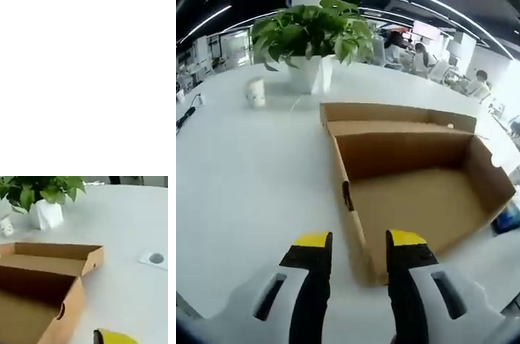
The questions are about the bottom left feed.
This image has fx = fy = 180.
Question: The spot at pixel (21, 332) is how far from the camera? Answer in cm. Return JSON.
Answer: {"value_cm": 31.6}

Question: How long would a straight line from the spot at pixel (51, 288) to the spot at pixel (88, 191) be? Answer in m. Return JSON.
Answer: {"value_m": 0.803}

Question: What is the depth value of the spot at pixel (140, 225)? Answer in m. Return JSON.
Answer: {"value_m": 0.570}

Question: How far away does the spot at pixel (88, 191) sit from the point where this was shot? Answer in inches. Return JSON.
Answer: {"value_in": 39.2}

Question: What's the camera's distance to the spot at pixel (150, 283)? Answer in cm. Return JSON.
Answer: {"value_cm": 37.2}

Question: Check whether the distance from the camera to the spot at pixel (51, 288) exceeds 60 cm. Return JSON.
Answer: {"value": false}

